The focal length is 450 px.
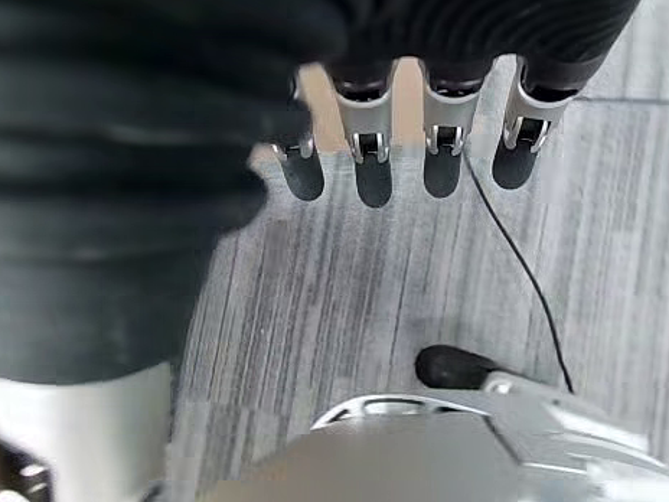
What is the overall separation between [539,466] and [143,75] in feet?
0.664

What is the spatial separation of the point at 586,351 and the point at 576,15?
0.580 metres

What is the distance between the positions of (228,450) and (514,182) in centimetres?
60.8

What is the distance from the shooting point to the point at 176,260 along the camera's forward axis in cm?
6.6

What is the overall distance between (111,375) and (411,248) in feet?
1.919

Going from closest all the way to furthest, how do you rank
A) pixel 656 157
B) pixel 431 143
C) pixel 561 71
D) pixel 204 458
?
pixel 561 71, pixel 431 143, pixel 656 157, pixel 204 458

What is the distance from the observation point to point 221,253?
707mm

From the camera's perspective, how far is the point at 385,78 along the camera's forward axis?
0.121m

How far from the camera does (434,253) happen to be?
62.6 cm

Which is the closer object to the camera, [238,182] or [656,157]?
[238,182]

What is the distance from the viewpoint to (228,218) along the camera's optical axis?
0.069 meters

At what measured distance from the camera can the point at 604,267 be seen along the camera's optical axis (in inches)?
22.44

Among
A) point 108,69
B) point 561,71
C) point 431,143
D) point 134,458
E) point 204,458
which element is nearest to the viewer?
point 108,69

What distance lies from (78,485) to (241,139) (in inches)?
2.34

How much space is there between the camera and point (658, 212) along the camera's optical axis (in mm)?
567

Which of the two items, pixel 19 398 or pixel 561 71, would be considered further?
pixel 561 71

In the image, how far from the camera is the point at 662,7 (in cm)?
61.3

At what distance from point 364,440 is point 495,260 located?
502mm

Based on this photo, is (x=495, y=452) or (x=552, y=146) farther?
(x=552, y=146)

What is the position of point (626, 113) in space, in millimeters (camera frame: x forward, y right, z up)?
(599, 383, 180)

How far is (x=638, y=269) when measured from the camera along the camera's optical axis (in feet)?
1.838

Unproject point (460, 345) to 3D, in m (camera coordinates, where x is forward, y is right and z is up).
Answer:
(0.595, 0.169, -0.127)

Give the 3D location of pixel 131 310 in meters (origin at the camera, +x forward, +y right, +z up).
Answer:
(0.065, -0.029, -0.009)
